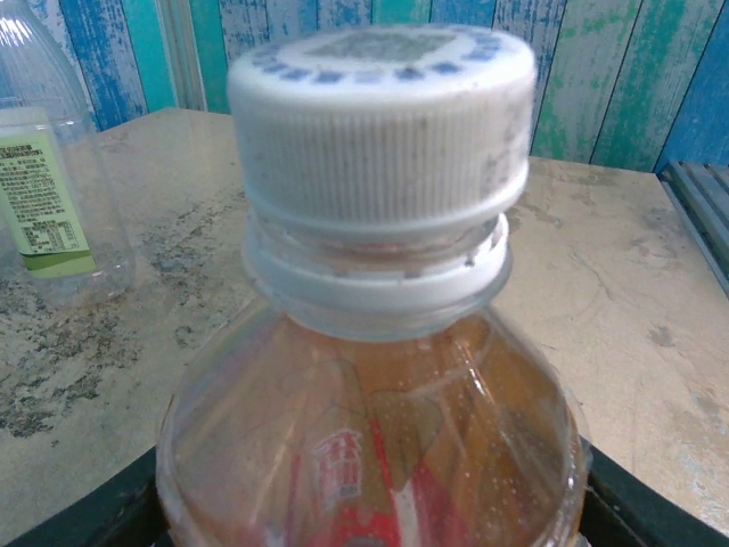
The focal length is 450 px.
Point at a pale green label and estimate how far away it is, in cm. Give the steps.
Pixel: (37, 205)
Opposite edges: (11, 135), (61, 276)
Size in the image = sqrt((61 - 11)^2 + (276 - 135)^2) = 150 px
Real size ≈ 8.7 cm
Depth = focal length * real size / size in the image = 450 * 8.7 / 150 = 26.1 cm
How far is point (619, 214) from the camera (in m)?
0.443
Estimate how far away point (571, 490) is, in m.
0.069
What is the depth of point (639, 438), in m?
0.228
